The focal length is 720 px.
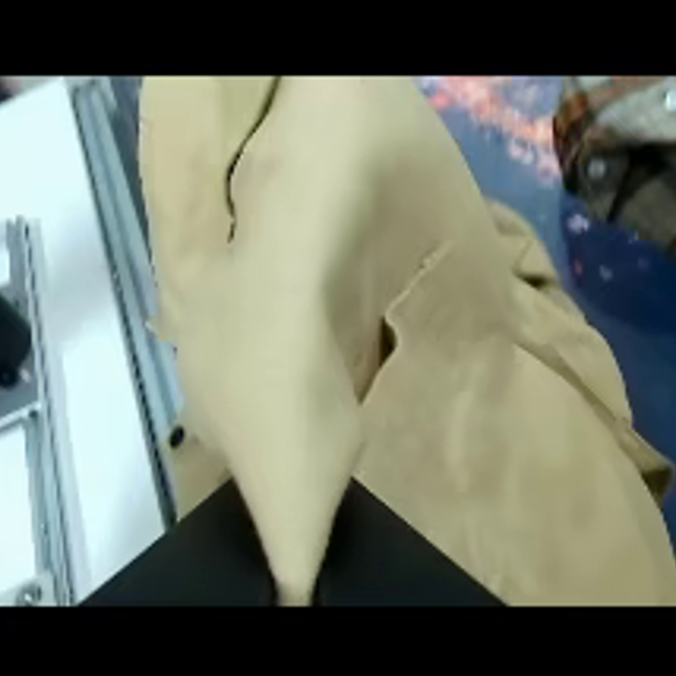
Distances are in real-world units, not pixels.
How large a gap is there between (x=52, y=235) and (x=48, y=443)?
1.002 ft

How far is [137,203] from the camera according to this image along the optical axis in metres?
0.81

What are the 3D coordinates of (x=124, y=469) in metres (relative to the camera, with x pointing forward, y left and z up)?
(0.571, 0.172, -0.106)

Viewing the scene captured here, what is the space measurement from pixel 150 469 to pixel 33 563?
0.11m

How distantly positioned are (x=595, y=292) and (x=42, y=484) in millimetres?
466

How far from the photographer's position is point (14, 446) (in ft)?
2.03

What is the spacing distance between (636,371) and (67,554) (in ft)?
1.42

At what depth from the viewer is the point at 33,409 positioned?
0.63 meters

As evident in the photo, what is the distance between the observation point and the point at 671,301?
0.54 m

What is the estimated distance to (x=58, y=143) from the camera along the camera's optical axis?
0.95 m

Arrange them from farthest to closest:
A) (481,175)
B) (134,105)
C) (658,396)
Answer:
(134,105)
(481,175)
(658,396)

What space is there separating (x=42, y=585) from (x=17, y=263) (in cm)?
40.5

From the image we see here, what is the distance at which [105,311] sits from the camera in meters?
0.70

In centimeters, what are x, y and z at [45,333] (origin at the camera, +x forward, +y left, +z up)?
(70.8, 29.2, 0.5)

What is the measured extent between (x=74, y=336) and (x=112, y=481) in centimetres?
18.9

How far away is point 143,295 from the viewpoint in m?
0.70

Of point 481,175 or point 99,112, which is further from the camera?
point 99,112

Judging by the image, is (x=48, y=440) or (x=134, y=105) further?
(x=134, y=105)

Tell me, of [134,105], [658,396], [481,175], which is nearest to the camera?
[658,396]

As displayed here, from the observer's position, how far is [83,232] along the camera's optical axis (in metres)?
0.80

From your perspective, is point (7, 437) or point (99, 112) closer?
point (7, 437)

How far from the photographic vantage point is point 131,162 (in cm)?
86.7

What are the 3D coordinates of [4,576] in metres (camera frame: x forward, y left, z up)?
(0.534, 0.257, -0.184)
